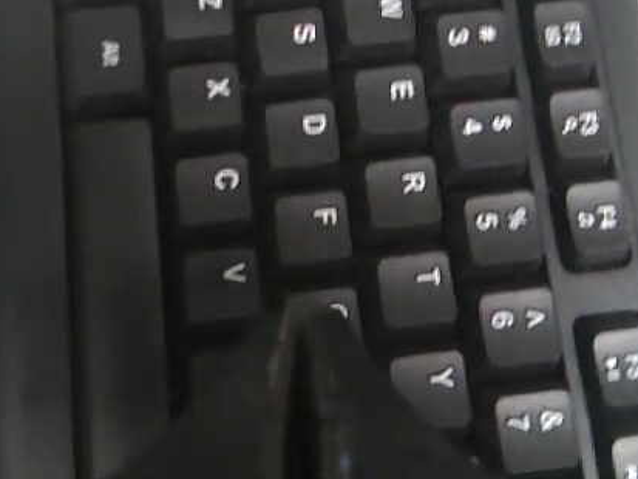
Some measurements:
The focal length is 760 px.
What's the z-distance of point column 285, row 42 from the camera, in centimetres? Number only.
15.6
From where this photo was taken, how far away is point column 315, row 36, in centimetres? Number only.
15.7
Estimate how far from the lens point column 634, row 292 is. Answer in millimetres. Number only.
157
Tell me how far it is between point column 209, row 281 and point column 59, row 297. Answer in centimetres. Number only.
3.0
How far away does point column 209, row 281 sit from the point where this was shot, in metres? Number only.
0.149
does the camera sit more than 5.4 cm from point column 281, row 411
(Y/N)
Y.
